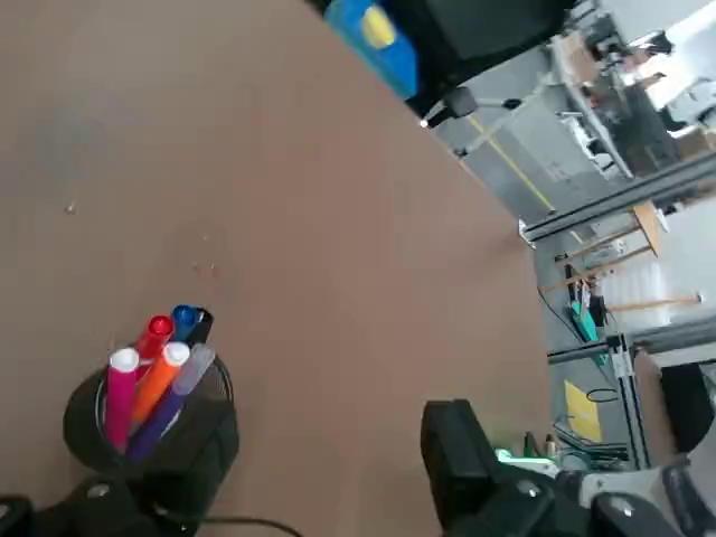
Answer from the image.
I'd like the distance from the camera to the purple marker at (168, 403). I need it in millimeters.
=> ~300 mm.
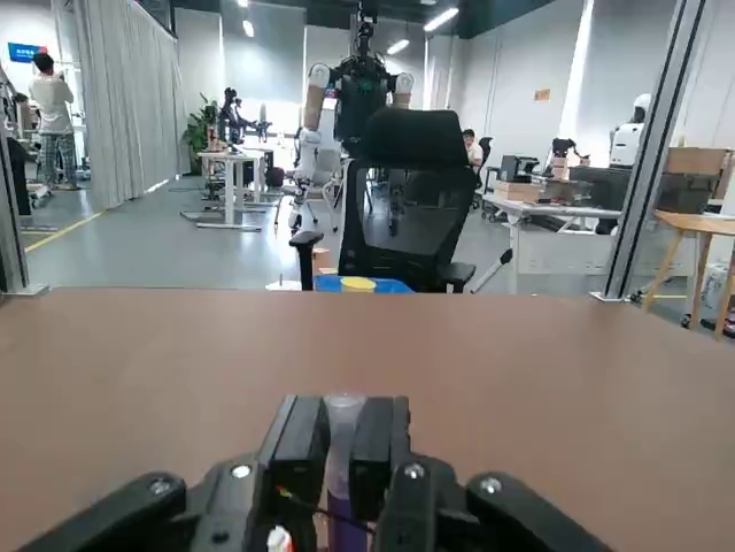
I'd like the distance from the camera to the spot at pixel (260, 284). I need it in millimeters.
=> ~3249 mm.
